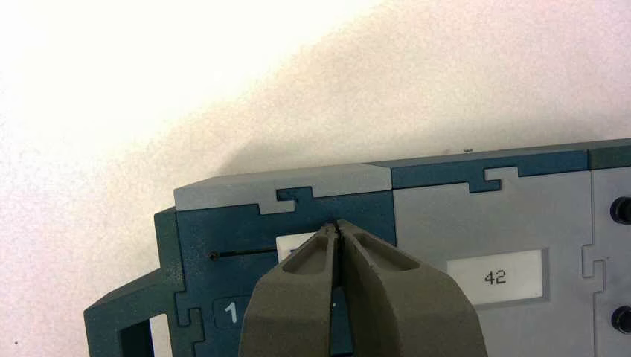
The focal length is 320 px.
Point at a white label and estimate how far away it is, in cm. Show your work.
Pixel: (498, 278)
Edges: (493, 255), (499, 301)
Size in the image = sqrt((499 - 493)^2 + (301 - 255)^2) = 46 px
Actual size: about 2.4 cm
Depth = focal length * actual size / size in the image = 320 * 2.4 / 46 = 16.7 cm
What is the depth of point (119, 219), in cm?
22.8
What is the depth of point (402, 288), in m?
0.079
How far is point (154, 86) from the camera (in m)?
0.222
